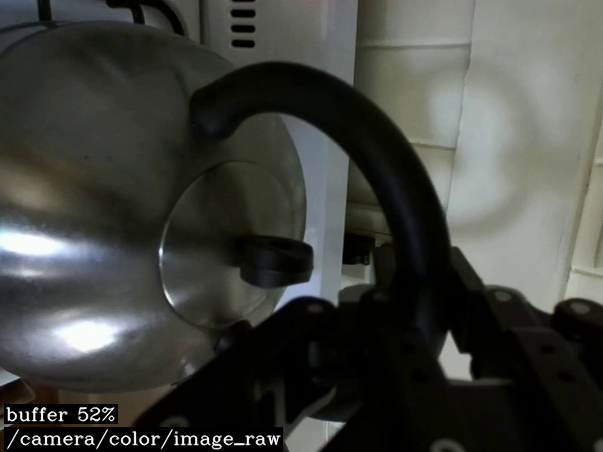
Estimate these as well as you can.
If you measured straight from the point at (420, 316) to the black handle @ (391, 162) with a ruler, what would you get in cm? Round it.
About 5 centimeters, straight-line.
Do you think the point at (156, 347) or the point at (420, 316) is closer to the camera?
The point at (420, 316), by the look of it.
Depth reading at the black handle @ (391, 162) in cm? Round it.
The depth is 13 centimeters.
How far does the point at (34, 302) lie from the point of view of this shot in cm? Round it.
Approximately 15 centimeters.
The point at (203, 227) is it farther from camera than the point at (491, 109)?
No.
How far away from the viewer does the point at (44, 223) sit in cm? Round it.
The depth is 14 centimeters.
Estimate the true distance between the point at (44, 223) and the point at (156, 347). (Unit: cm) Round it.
The distance is about 5 centimeters.
